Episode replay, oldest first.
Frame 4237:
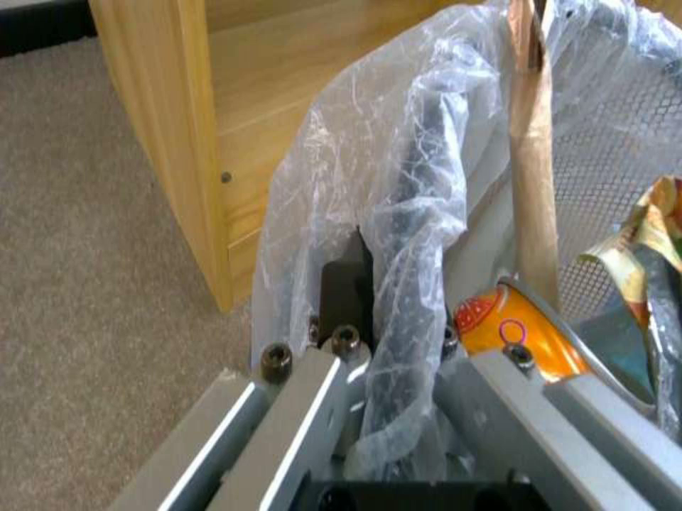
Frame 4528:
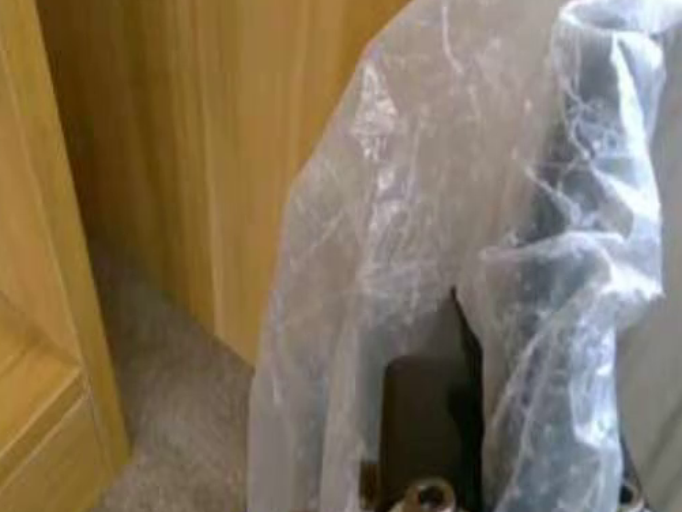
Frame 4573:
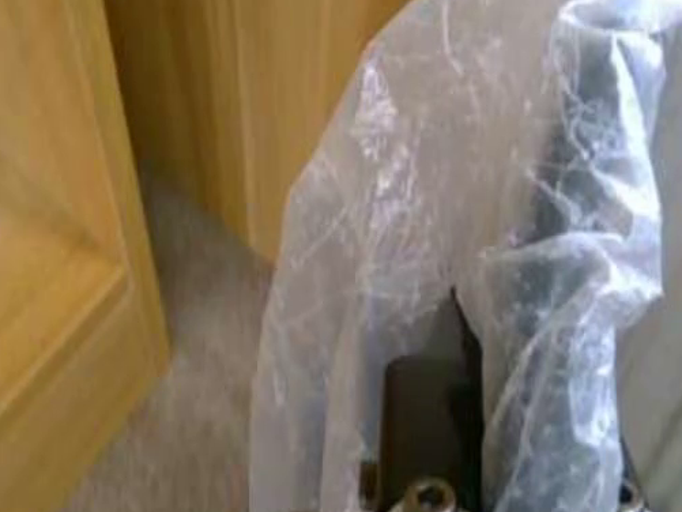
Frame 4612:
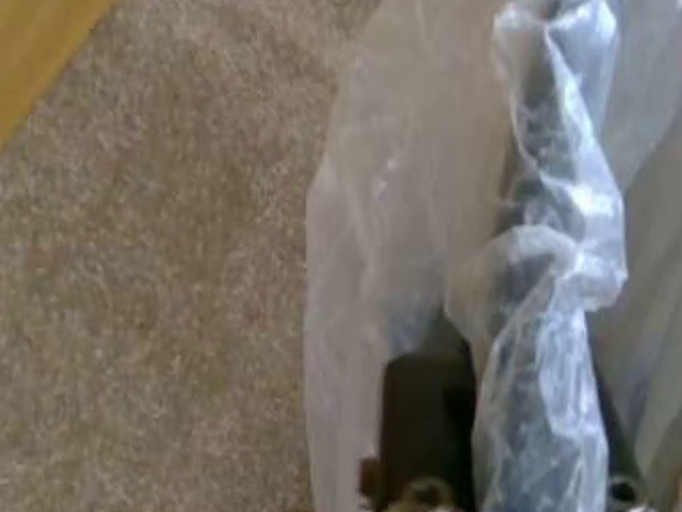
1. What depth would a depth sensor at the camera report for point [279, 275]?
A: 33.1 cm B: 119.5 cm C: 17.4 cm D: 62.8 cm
A: 33.1 cm
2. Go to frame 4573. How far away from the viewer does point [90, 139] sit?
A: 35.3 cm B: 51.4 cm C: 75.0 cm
A: 35.3 cm
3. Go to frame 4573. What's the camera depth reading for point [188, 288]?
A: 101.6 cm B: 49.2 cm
B: 49.2 cm
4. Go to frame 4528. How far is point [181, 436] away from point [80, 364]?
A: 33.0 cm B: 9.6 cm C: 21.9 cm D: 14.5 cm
B: 9.6 cm
